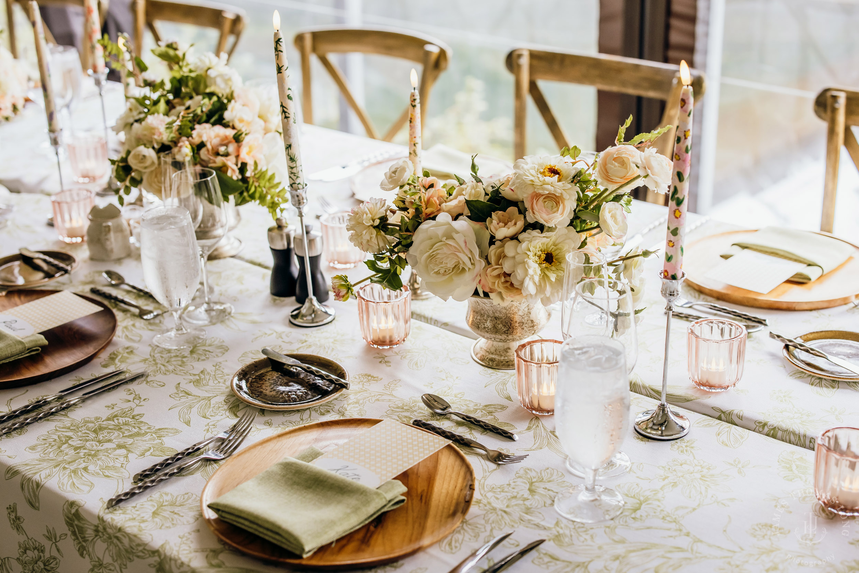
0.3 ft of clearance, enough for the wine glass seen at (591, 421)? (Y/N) Y
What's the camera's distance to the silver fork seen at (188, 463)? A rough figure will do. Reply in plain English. The silver fork seen at (188, 463) sits 4 ft from the camera.
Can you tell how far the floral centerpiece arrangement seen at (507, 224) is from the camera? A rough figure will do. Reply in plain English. The estimated depth of the floral centerpiece arrangement seen at (507, 224) from the camera is 4 ft.
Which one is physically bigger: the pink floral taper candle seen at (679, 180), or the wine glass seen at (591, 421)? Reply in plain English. When sizing up the pink floral taper candle seen at (679, 180) and the wine glass seen at (591, 421), the larger one is the pink floral taper candle.
